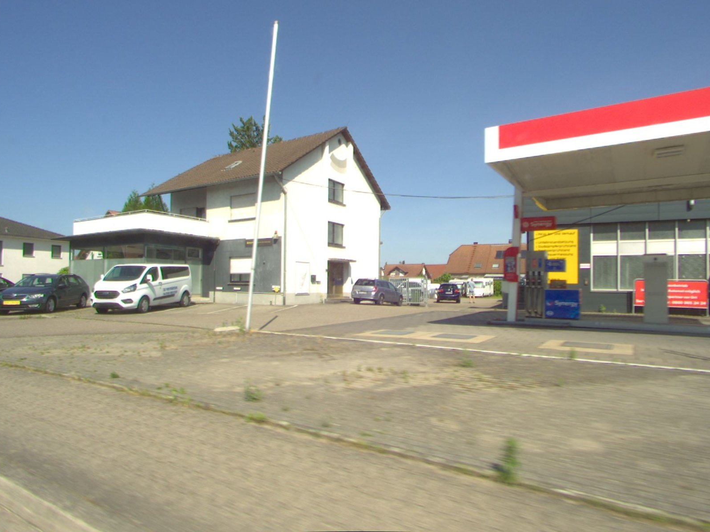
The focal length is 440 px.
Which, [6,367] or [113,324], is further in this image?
[113,324]

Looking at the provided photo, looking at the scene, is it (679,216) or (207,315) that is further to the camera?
(679,216)

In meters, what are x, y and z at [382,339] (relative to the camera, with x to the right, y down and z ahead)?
(0.61, 1.57, 9.63)

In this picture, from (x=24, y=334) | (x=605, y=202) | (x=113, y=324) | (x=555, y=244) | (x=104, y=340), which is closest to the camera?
(x=104, y=340)

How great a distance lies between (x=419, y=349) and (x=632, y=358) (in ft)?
11.5

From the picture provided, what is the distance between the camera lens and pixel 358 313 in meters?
17.6

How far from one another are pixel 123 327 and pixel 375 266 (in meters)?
19.9

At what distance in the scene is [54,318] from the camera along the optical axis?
48.1 ft

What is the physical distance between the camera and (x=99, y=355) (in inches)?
282

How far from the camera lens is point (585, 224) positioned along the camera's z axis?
19852mm

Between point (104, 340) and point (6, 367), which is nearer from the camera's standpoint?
point (6, 367)

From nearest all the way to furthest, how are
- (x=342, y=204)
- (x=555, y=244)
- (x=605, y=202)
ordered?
(x=605, y=202)
(x=555, y=244)
(x=342, y=204)

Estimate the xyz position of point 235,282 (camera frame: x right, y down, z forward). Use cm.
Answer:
(-660, 86, 2404)

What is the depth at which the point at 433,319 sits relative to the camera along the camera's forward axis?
15.8 meters

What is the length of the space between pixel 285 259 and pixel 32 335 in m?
12.9

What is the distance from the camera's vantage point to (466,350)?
713 centimetres

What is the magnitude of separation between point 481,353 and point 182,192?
2642cm

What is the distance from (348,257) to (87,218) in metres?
15.3

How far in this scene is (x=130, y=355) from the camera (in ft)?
23.5

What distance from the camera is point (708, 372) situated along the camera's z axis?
5.55 m

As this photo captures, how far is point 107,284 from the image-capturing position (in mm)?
17026

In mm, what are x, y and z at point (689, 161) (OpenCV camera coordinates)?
(8086, -2437, 10544)

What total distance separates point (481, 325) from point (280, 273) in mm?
11920
